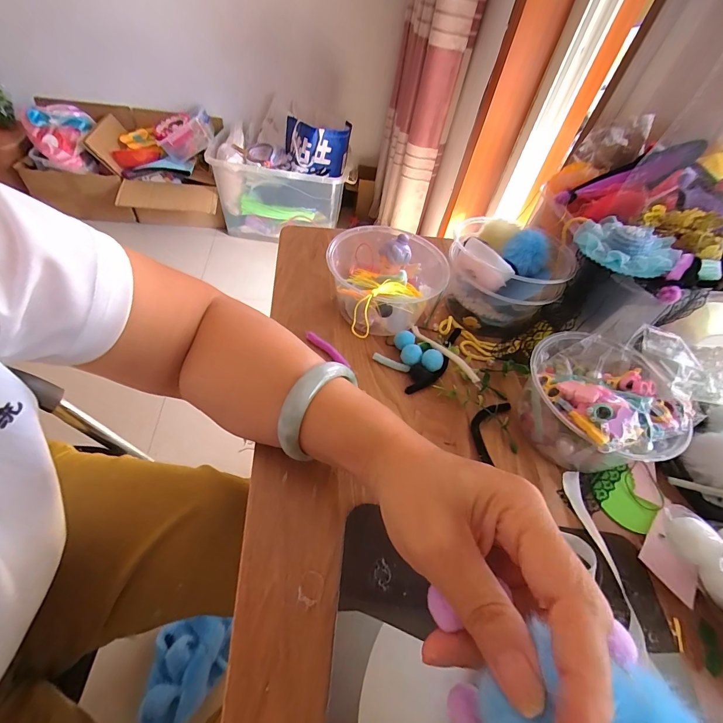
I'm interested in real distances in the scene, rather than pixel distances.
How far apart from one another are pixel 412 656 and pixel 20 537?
25.4 centimetres

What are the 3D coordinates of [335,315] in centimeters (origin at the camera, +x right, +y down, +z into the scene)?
(-2.6, -4.7, 35.9)

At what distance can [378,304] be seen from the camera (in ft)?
1.022

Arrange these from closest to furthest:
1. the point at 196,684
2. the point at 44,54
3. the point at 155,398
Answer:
the point at 196,684
the point at 155,398
the point at 44,54

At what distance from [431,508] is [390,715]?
12.0cm

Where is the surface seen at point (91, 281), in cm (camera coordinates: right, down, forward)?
(-15.5, -4.6, 20.2)

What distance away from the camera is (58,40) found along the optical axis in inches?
52.35

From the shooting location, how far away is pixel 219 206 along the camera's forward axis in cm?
144.8

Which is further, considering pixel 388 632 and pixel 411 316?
pixel 411 316

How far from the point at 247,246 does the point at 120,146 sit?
1.882 feet

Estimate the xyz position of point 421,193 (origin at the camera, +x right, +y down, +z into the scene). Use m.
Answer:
(0.214, -0.601, 1.264)

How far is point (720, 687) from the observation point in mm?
207

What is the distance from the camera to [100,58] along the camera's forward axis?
1.367 metres

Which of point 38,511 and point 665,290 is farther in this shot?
point 665,290

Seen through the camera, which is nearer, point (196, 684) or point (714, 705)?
point (714, 705)

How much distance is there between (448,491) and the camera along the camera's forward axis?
15.7 centimetres

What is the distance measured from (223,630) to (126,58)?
77.28 inches

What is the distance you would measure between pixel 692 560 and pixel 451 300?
272 mm

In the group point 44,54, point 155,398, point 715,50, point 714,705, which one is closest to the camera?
point 714,705

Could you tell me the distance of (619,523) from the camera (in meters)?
0.262

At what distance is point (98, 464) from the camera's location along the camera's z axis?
39.1cm

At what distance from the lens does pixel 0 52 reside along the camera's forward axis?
1284 millimetres

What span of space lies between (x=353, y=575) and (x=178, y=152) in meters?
1.602
